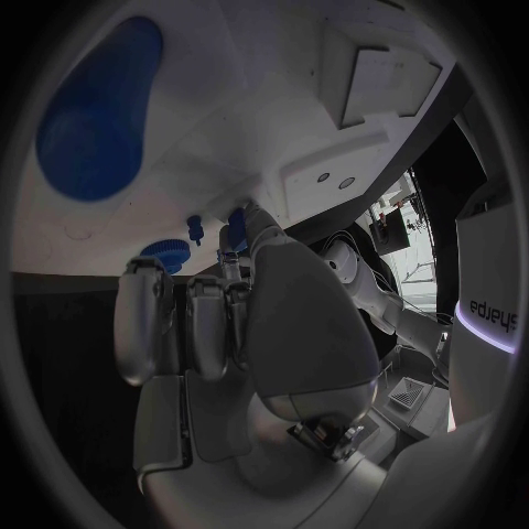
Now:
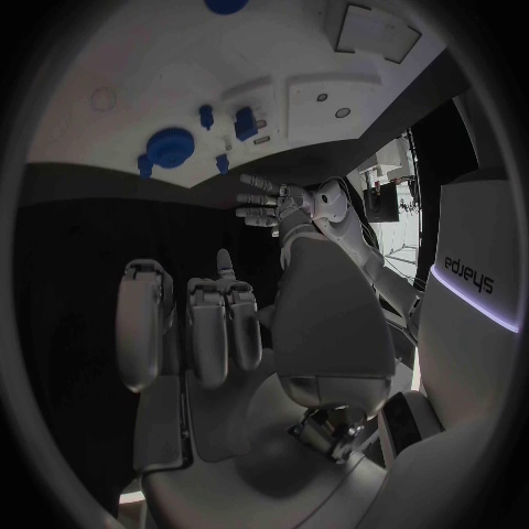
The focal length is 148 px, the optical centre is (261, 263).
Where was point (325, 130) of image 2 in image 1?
[328, 201]
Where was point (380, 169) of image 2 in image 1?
[382, 200]
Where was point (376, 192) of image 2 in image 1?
[382, 223]
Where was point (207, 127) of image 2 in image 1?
[197, 239]
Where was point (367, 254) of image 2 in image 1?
[384, 301]
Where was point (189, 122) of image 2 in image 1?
[179, 233]
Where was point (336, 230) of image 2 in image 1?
[349, 291]
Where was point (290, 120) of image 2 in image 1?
[289, 206]
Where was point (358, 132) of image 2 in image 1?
[362, 190]
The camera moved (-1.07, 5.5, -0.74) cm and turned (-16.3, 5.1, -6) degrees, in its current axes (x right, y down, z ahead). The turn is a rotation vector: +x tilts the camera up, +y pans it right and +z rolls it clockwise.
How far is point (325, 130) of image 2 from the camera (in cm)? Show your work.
In image 1: (328, 201)
Lens distortion: too large to triangulate
Depth ~ 19.3 cm
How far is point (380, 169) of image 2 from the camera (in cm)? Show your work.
In image 1: (382, 200)
Lens distortion: too large to triangulate
Depth ~ 105.1 cm
